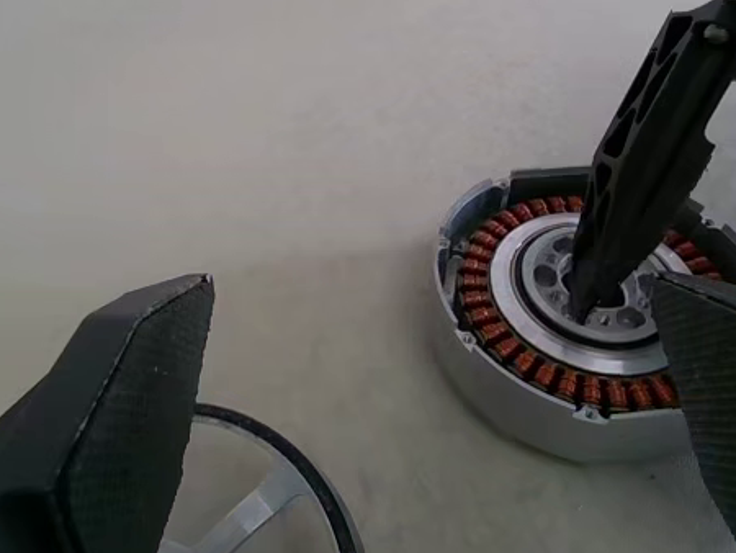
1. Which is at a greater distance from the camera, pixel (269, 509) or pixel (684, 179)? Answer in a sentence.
Of pixel (269, 509) and pixel (684, 179), the more distant from the viewpoint is pixel (684, 179).
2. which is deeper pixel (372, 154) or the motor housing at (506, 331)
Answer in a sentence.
Looking at pixel (372, 154) and the motor housing at (506, 331), the one further back is pixel (372, 154).
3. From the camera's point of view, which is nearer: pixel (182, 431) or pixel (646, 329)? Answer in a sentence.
Comparing pixel (182, 431) and pixel (646, 329), the smaller distance from the camera belongs to pixel (182, 431).
